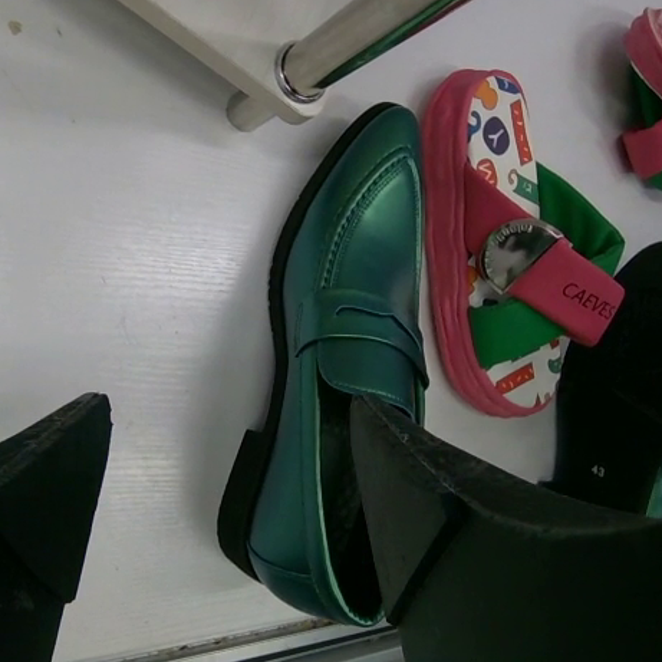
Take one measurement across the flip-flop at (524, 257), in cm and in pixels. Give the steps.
True span: about 23.6 cm
Edge pixels: (519, 83), (530, 412)
Span in the image = sqrt((530 - 519)^2 + (412 - 83)^2) = 329 px
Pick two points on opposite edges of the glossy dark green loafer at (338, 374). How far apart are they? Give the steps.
True span: about 28.8 cm
Edge pixels: (292, 605), (393, 104)
Span in the image = sqrt((393 - 292)^2 + (605 - 104)^2) = 511 px
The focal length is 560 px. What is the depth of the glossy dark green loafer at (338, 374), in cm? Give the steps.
Distance = focal length * true span / span in the image = 560 * 28.8 / 511 = 31.6 cm
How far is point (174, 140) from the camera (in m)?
0.320
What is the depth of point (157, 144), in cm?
31.5
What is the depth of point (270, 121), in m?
0.347
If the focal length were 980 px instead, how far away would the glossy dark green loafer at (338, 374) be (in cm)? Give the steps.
Distance = focal length * true span / span in the image = 980 * 28.8 / 511 = 55.2 cm
